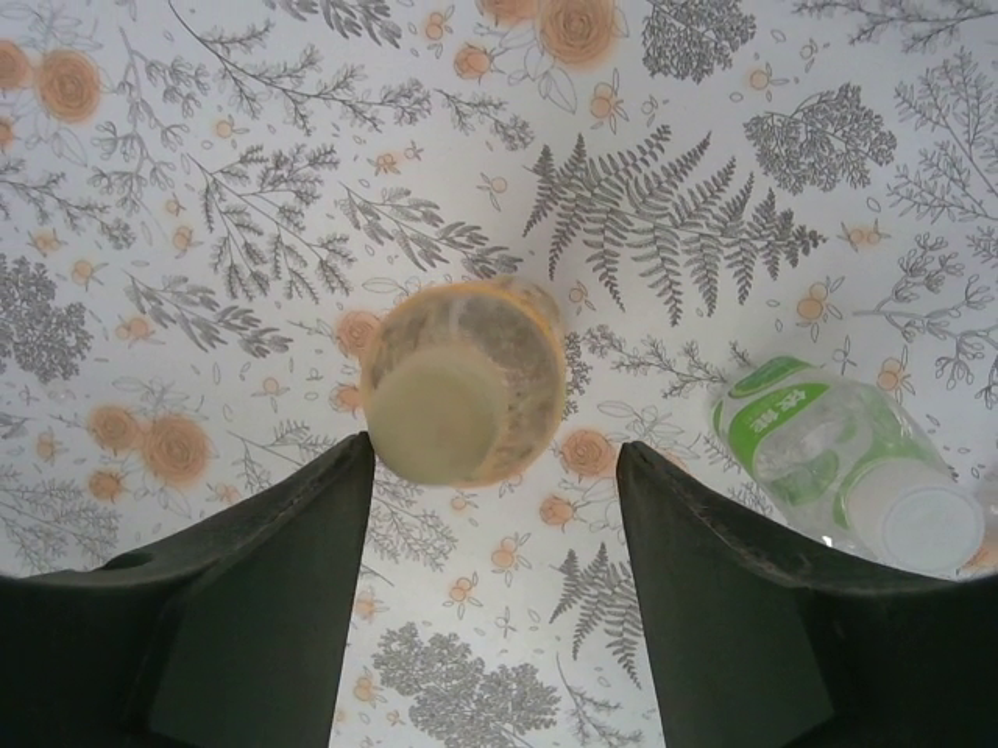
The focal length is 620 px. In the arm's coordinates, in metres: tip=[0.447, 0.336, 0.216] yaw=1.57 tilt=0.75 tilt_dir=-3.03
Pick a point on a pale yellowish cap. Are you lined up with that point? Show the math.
Pale yellowish cap: at (452, 413)
Spot straight below the gripper: (494, 450)
Offset right in the image ≈ -0.010 m
Offset up in the image ≈ 0.010 m
Image right, in the arm's axes = (cos(yaw), sin(yaw)) = (cos(1.57), sin(1.57)) = (0.001, 1.000)
Image up, in the arm's axes = (-sin(yaw), cos(yaw)) = (-1.000, 0.001)
Move = offset right · image right + offset up · image up = -0.010 · (0.001, 1.000) + 0.010 · (-1.000, 0.001) = (-0.010, -0.010) m
New position = tip + move = (0.447, 0.336) + (-0.010, -0.010) = (0.437, 0.326) m
Length of the move = √((-0.010)² + (-0.010)²) = 0.014 m
Lined up (within 0.02 m)? 0.014 < 0.02, so yes
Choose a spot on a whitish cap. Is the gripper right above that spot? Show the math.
Whitish cap: at (920, 515)
Spot straight below the gripper: (494, 450)
Offset right in the image ≈ 0.123 m
Offset up in the image ≈ -0.027 m
Image right, in the arm's axes = (cos(yaw), sin(yaw)) = (cos(1.57), sin(1.57)) = (0.001, 1.000)
Image up, in the arm's axes = (-sin(yaw), cos(yaw)) = (-1.000, 0.001)
Move = offset right · image right + offset up · image up = 0.123 · (0.001, 1.000) + (-0.027) · (-1.000, 0.001) = (0.027, 0.123) m
New position = tip + move = (0.447, 0.336) + (0.027, 0.123) = (0.474, 0.459) m
Length of the move = √(0.027² + 0.123²) = 0.126 m
Lined up (within 0.02 m)? 0.126 ≥ 0.02, so no
